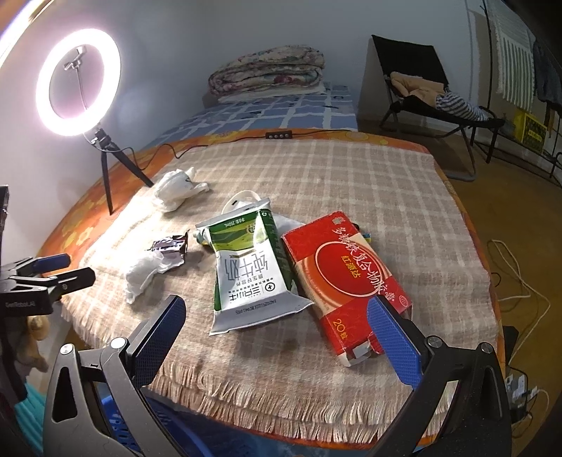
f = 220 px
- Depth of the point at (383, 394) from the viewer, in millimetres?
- It's 133 millimetres away.
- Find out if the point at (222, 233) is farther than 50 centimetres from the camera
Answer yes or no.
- no
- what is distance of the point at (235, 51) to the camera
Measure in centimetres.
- The point at (235, 51) sits about 115.4 centimetres away.
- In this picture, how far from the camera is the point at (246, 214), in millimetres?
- 244 millimetres from the camera.
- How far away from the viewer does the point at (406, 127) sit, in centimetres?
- Roughly 131.5 centimetres from the viewpoint.
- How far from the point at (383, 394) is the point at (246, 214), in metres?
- approx 0.234 metres
